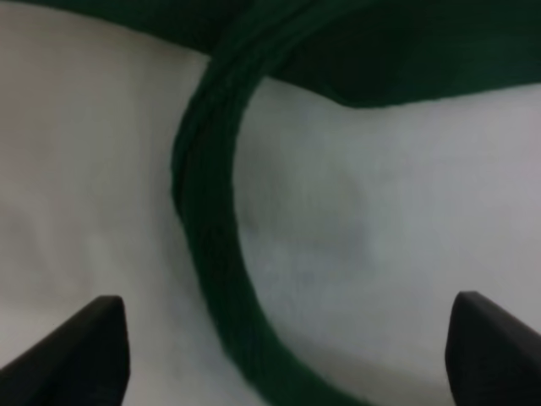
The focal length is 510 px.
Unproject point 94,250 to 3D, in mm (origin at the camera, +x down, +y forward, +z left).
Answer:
(13, 153, 54)

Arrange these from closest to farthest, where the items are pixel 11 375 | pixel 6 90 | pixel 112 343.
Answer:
1. pixel 11 375
2. pixel 112 343
3. pixel 6 90

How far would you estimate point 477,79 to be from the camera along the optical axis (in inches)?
5.84

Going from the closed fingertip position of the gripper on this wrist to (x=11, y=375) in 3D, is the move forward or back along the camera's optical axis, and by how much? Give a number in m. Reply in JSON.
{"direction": "back", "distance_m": 0.037}

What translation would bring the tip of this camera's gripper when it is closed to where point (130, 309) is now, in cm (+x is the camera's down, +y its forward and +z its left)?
(0.2, 3.8, 4.9)

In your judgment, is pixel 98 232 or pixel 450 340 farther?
pixel 98 232

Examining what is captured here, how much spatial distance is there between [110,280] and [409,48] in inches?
4.38

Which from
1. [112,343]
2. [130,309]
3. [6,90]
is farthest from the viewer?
[130,309]

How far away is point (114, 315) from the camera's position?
113mm

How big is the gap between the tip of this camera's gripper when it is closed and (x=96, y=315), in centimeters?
4.4

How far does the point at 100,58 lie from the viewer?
0.451 ft

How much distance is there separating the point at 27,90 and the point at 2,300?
0.205 feet

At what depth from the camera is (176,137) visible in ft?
0.48

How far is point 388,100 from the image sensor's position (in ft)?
0.49

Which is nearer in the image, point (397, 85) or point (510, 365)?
point (510, 365)

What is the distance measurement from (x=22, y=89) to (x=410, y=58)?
106 millimetres

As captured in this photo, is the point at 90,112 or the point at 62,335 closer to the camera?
the point at 62,335

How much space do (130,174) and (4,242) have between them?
0.04 meters

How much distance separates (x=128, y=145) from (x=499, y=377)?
107 mm

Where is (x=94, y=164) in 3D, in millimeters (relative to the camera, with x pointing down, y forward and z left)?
(-12, 144, 50)

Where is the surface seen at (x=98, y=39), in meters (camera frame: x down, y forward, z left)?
(-0.044, 0.137, 0.047)

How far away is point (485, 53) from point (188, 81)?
0.274 feet

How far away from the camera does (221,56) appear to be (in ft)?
0.46

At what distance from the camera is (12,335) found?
0.517 ft

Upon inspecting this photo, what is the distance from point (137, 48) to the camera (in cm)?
13.8

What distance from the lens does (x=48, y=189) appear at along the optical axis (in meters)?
0.14

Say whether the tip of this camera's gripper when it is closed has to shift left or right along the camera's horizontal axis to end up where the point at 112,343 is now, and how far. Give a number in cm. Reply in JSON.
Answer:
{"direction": "left", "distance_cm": 3.9}
